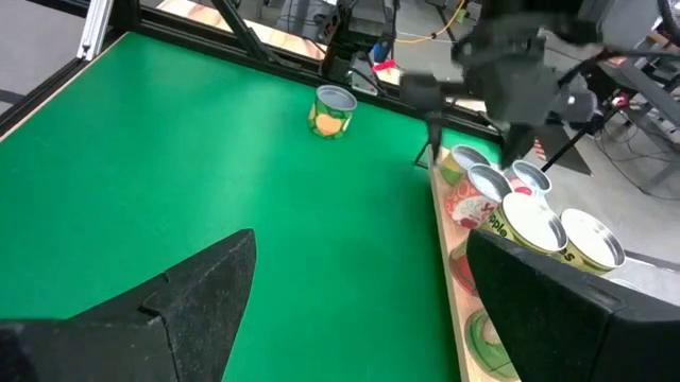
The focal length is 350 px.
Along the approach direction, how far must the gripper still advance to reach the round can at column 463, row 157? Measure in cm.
About 39.1 cm, forward only.
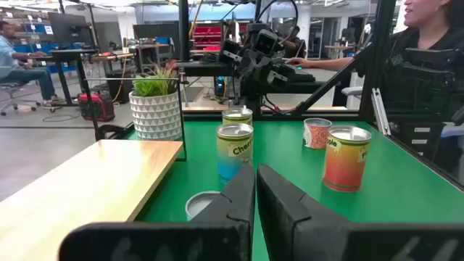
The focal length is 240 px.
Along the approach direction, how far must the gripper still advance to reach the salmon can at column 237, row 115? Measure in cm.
About 41.1 cm, forward only.
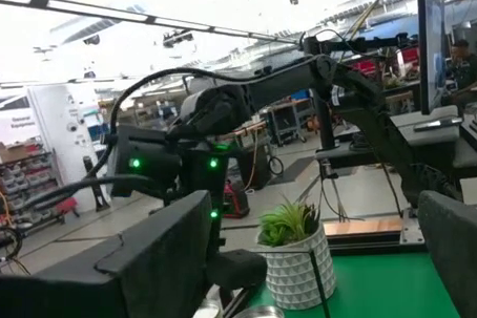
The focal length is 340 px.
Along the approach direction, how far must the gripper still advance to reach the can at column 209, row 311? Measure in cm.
About 22.2 cm, forward only.
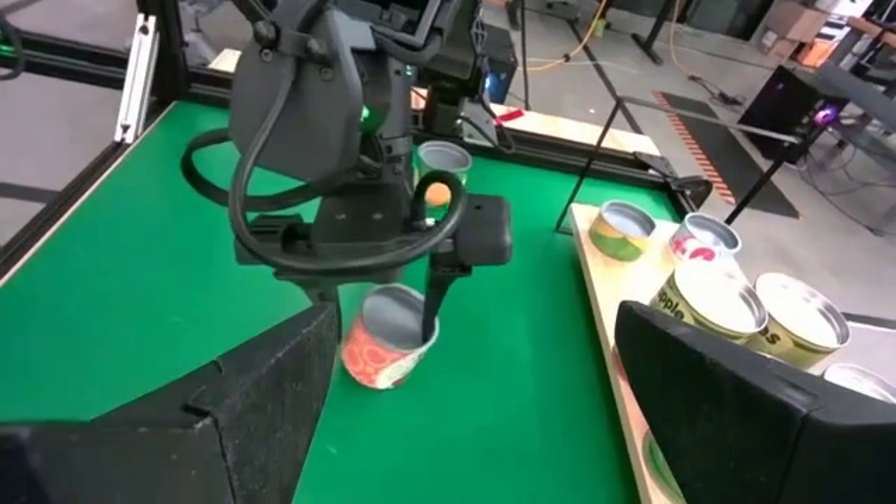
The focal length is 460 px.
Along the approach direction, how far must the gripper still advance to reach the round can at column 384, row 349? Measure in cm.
About 18.4 cm, forward only.
